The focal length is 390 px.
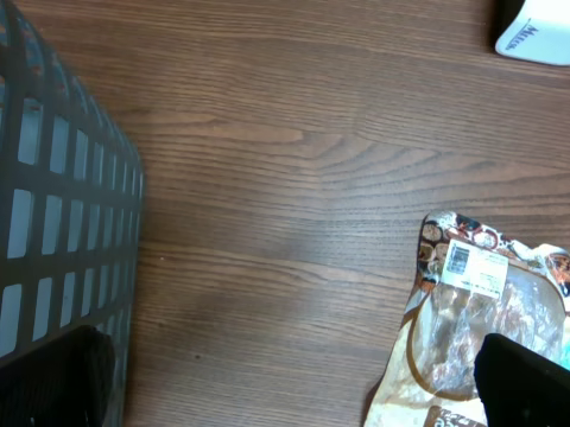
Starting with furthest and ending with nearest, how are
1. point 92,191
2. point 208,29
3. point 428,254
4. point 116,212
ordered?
point 208,29 → point 428,254 → point 116,212 → point 92,191

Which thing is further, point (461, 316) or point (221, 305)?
point (221, 305)

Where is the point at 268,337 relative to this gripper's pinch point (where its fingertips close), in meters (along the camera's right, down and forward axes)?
(-0.015, 0.080, 0.258)

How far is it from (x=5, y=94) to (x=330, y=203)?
273mm

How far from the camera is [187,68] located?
368mm

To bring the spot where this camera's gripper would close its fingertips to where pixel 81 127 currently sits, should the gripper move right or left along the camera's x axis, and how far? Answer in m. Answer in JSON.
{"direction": "left", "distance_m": 0.101}

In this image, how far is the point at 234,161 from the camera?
363mm

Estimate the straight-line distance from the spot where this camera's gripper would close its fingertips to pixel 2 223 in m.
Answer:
0.106

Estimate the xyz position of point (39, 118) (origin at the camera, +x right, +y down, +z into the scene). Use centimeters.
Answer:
(-9.5, -3.7, 15.0)

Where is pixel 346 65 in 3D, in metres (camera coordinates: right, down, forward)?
(0.059, -0.142, 0.370)

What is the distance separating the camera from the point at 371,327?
35.5cm

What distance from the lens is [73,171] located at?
18.4cm

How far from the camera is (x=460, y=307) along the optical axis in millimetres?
325

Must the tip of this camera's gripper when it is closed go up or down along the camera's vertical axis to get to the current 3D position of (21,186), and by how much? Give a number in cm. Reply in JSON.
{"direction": "up", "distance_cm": 4.4}

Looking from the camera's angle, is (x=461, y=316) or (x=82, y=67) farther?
(x=82, y=67)

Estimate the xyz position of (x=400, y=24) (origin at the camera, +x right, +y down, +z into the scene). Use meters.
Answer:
(0.113, -0.185, 0.374)

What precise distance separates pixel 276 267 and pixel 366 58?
0.218 m

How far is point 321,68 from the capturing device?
37.0cm

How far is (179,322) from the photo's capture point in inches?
13.91

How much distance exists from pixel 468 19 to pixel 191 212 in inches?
12.97

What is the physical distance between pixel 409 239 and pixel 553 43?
0.219 meters

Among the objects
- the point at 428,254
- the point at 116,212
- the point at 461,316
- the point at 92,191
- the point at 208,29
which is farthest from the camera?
the point at 208,29

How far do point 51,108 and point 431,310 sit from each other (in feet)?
1.036

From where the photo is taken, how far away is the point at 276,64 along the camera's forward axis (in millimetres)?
370

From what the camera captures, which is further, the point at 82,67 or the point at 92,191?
the point at 82,67

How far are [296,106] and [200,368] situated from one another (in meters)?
0.259

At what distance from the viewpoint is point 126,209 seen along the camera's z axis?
29.1cm
